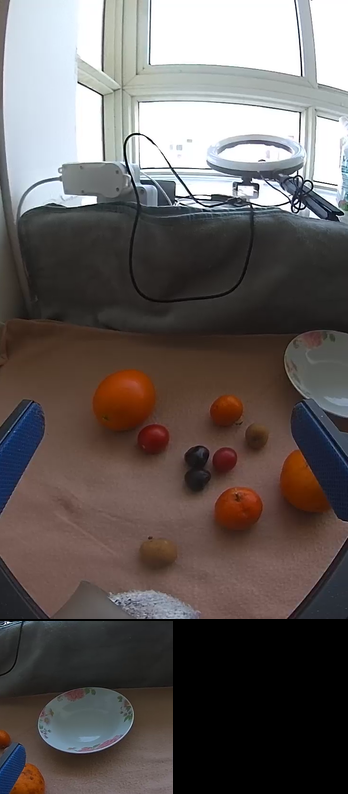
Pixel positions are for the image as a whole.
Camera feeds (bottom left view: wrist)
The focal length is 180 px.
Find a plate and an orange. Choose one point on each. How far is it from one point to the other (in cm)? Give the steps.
Plate: pixel (86, 723), depth ≈ 35.0 cm
Orange: pixel (26, 790), depth ≈ 19.5 cm
Offset across the image ≈ 9.6 cm
Depth offset = 35.0 - 19.5 = 15.5 cm
Total distance = √(offset across the image² + depth offset²) = √(9.6² + 15.5²) = 18.2 cm
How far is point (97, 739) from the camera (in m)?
0.311
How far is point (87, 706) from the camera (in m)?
0.386
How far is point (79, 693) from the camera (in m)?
0.401
